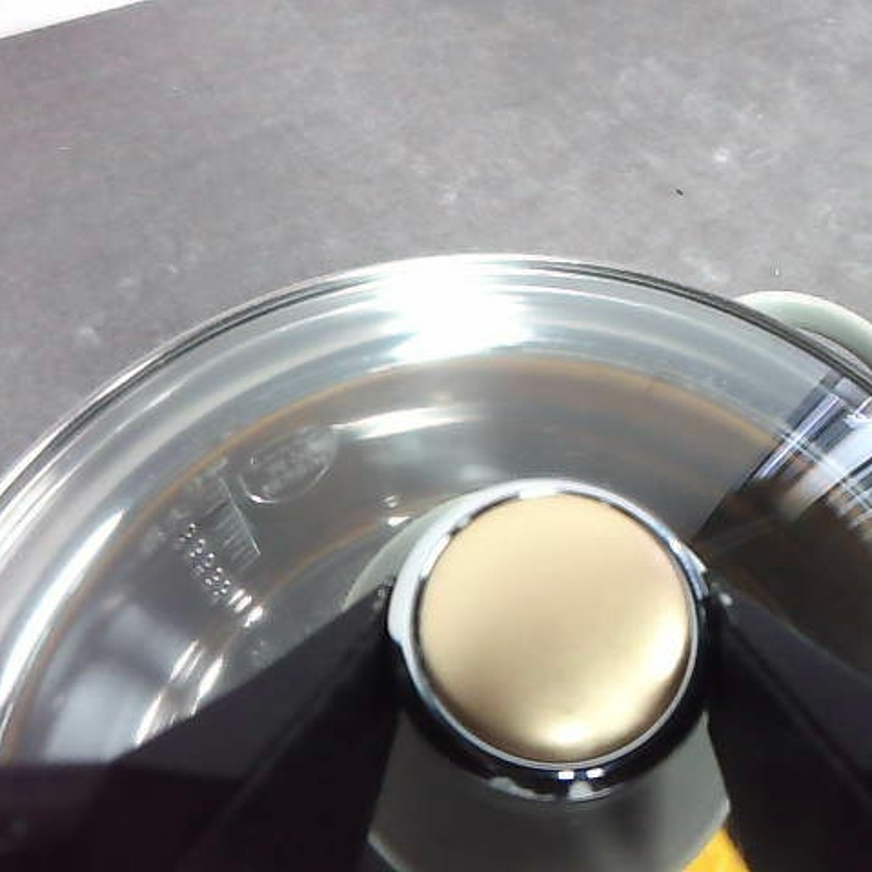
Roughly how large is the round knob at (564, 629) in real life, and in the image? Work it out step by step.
True size ≈ 3.5 cm
Edges: (423, 589), (687, 665)
Size in the image = √((687 − 423)² + (665 − 589)²) = 275 px
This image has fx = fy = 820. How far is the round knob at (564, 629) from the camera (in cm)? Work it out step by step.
Depth = focal length × true size ÷ size in the image = 820 × 3.5 ÷ 275 = 10.4 cm
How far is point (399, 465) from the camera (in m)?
0.21
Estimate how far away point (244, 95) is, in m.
0.45
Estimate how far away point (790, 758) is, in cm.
9.5
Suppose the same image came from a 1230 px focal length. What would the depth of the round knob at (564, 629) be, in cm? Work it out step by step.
Depth = focal length × true size ÷ size in the image = 1230 × 3.5 ÷ 275 = 15.7 cm
